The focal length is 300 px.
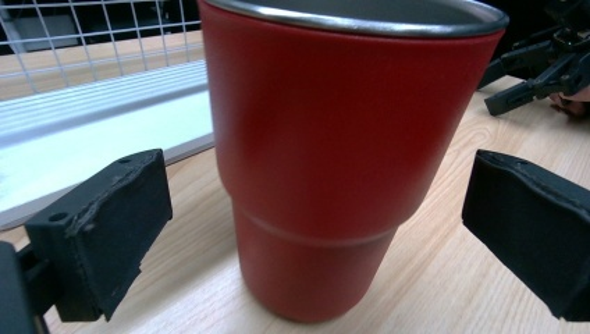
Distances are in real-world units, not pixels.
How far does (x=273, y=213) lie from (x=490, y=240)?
6.2cm

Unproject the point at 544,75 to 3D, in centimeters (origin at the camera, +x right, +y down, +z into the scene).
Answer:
(25.9, -9.5, 31.0)

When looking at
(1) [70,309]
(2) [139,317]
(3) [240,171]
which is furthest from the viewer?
(2) [139,317]

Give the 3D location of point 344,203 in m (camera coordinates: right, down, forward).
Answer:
(0.014, 0.011, 0.088)

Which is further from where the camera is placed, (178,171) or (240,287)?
(178,171)

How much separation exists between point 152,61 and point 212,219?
12.21 inches

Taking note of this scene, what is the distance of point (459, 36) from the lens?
6.4 cm

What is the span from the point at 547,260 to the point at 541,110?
42.0 centimetres

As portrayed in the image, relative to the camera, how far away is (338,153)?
0.078 metres

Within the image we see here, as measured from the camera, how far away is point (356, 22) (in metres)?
0.060

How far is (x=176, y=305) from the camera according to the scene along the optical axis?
0.481 feet

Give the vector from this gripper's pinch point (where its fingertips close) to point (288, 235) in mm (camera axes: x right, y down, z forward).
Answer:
(-12, 21, -12)

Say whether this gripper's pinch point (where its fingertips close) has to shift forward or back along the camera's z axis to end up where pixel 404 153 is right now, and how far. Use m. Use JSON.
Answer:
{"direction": "back", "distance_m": 0.031}

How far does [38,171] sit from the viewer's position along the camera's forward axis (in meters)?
0.199

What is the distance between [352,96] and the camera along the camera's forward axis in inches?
2.70

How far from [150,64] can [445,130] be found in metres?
0.408

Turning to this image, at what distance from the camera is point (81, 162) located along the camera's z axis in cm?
21.0

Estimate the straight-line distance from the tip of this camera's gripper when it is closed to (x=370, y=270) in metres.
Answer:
0.050

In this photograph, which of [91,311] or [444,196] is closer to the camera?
[91,311]

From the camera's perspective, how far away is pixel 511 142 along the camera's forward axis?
30.8 cm

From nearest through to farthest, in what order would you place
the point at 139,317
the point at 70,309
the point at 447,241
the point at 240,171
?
the point at 70,309, the point at 240,171, the point at 139,317, the point at 447,241

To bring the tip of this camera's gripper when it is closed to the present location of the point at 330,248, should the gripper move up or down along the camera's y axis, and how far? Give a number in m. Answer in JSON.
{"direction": "down", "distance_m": 0.025}

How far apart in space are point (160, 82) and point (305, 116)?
0.951 ft

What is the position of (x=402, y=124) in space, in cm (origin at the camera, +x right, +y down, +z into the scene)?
(2.6, -1.1, 7.4)

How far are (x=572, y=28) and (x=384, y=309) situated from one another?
363mm

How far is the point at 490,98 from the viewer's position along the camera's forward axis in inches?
13.24
